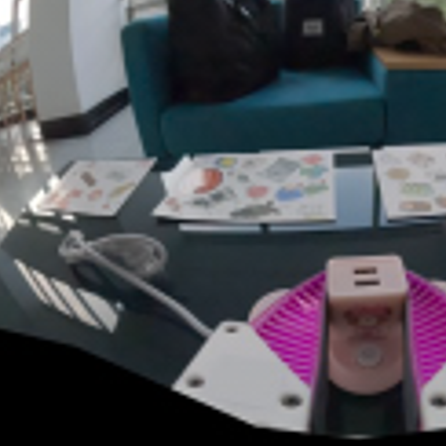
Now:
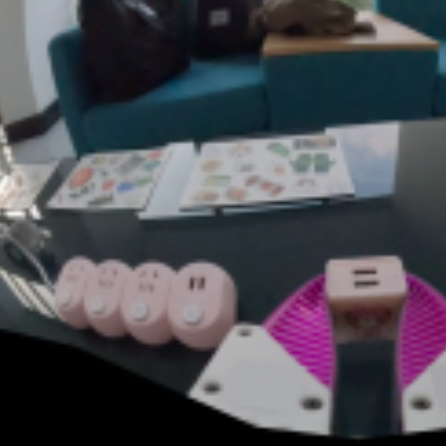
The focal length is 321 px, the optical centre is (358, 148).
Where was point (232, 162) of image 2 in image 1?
[420, 170]
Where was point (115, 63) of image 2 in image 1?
[207, 61]
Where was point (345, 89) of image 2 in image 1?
out of view
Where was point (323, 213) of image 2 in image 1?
out of view
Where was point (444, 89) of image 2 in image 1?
out of view
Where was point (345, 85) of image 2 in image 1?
out of view
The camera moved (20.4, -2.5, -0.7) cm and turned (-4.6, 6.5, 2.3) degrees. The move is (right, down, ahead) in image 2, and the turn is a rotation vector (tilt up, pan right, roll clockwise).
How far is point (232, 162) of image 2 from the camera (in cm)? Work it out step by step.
Same point in image 1: (420, 170)
Lens distortion: too large to triangulate
Depth by eye: about 41.0 cm
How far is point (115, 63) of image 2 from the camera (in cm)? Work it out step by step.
Same point in image 1: (207, 61)
Lens distortion: too large to triangulate
Depth by eye: about 66.4 cm
